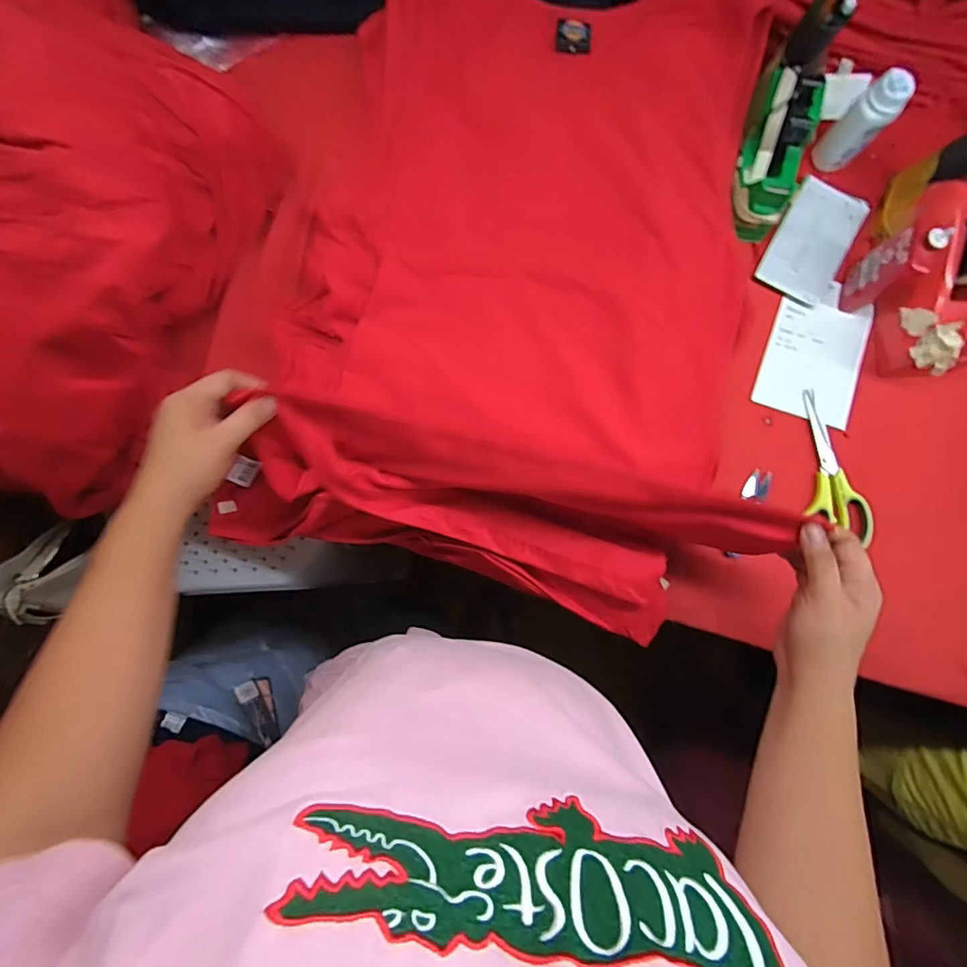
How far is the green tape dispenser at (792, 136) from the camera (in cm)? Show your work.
Edge pixels: (796, 70), (749, 243)
Physical size across the line of sight: about 19.6 cm
Apparent size = sqrt((796 - 749)^2 + (243 - 70)^2) = 179 px
Focal length: about 480 px
Depth = focal length * physical size / apparent size = 480 * 19.6 / 179 = 52.6 cm
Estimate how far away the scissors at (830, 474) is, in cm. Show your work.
Edge pixels: (803, 397), (873, 537)
Physical size across the line of sight: about 18.0 cm
Apparent size = sqrt((873 - 803)^2 + (537 - 397)^2) = 157 px
Depth = focal length * physical size / apparent size = 480 * 18.0 / 157 = 55.0 cm
